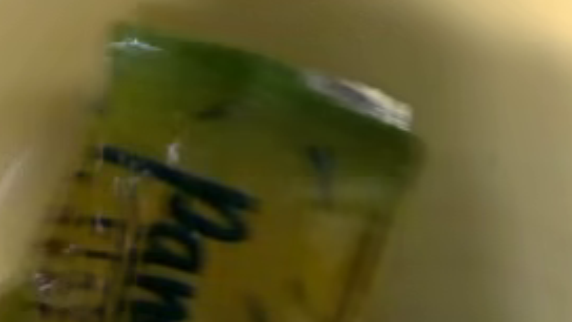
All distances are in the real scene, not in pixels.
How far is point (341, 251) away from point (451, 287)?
0.063ft

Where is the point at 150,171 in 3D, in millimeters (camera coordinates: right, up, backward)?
(-17, -1, -87)

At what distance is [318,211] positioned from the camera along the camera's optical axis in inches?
3.53

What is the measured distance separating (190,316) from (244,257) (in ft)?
0.033

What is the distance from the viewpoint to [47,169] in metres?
0.098

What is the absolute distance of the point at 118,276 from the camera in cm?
8.5

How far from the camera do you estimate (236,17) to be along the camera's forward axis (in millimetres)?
97

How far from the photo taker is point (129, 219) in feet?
0.282

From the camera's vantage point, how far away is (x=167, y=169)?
8.7 cm

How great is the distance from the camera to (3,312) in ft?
0.280

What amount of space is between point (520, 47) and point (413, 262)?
3.4 centimetres

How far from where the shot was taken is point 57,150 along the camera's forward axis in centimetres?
9.9

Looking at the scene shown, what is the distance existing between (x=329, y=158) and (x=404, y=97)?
1.8 centimetres

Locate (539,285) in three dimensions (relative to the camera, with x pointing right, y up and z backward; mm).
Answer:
(36, -18, -98)

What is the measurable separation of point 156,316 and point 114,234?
0.45 inches

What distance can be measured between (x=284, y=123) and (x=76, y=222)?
29mm

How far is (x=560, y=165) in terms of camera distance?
98 millimetres

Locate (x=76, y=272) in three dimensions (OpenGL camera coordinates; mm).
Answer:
(-26, -14, -85)
